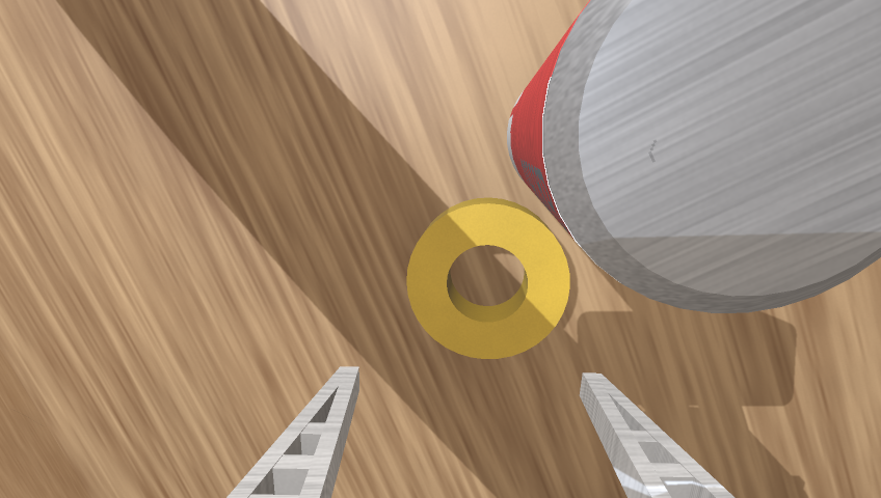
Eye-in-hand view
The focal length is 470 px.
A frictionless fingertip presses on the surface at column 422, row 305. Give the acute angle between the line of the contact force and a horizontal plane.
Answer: Approx. 90°.
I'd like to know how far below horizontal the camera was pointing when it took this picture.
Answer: Approx. 76°.
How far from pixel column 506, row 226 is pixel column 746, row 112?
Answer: Approx. 0.123 m.
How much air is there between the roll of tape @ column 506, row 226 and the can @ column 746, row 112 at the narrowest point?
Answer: Approx. 0.008 m.
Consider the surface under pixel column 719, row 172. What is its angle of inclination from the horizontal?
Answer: Approx. 0°.
